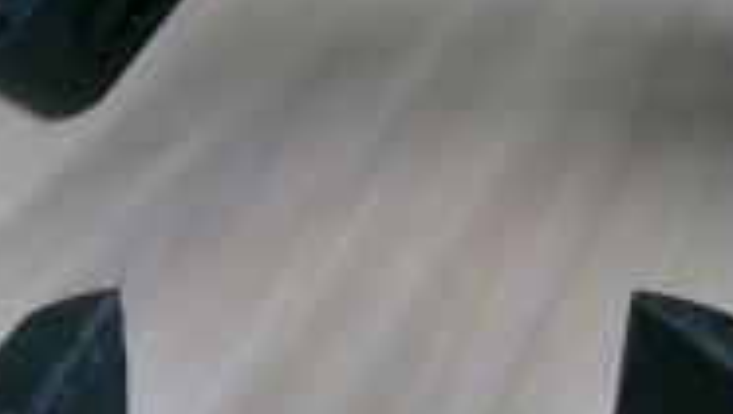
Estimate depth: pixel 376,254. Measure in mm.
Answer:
I'd estimate 237 mm.
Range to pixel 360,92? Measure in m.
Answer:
Its depth is about 0.278 m.
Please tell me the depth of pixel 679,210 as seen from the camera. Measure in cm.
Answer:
The depth is 26.1 cm.
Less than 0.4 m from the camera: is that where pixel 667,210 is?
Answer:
yes
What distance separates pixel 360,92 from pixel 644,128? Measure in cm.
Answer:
I'd say 9.1 cm.
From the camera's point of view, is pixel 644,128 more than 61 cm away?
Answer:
no
